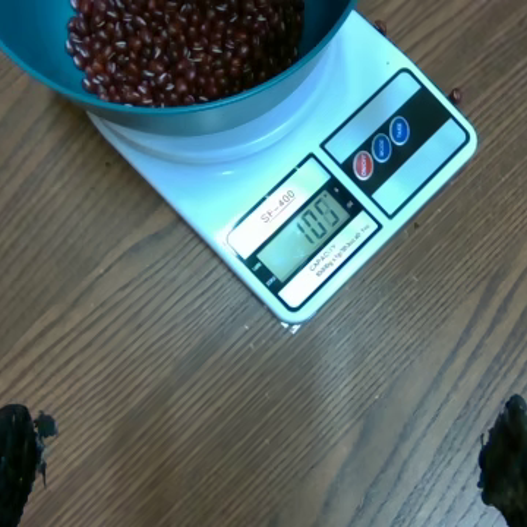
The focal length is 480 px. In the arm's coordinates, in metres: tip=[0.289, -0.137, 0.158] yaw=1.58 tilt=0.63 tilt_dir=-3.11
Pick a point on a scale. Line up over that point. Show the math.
Scale: at (296, 189)
Spot straight below the gripper: (273, 380)
Offset right in the image: about 0.012 m
Offset up in the image: about 0.101 m
Image right, in the arm's axes = (cos(yaw), sin(yaw)) = (cos(1.58), sin(1.58)) = (-0.009, 1.000)
Image up, in the arm's axes = (-sin(yaw), cos(yaw)) = (-1.000, -0.009)
Move = offset right * image right + offset up * image up = 0.012 * (-0.009, 1.000) + 0.101 * (-1.000, -0.009) = (-0.101, 0.011) m
New position = tip + move = (0.289, -0.137) + (-0.101, 0.011) = (0.188, -0.126) m
Length of the move = sqrt((-0.101)^2 + 0.011^2) = 0.102 m
Lined up to begin with (within 0.02 m)? 0.102 >= 0.02, so no
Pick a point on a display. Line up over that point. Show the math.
Display: at (314, 226)
Spot straight below the gripper: (273, 380)
Offset right in the image: about 0.022 m
Offset up in the image: about 0.081 m
Image right, in the arm's axes = (cos(yaw), sin(yaw)) = (cos(1.58), sin(1.58)) = (-0.009, 1.000)
Image up, in the arm's axes = (-sin(yaw), cos(yaw)) = (-1.000, -0.009)
Move = offset right * image right + offset up * image up = 0.022 * (-0.009, 1.000) + 0.081 * (-1.000, -0.009) = (-0.081, 0.021) m
New position = tip + move = (0.289, -0.137) + (-0.081, 0.021) = (0.208, -0.116) m
Length of the move = sqrt((-0.081)^2 + 0.021^2) = 0.084 m
Lined up to begin with (within 0.02 m)? 0.084 >= 0.02, so no
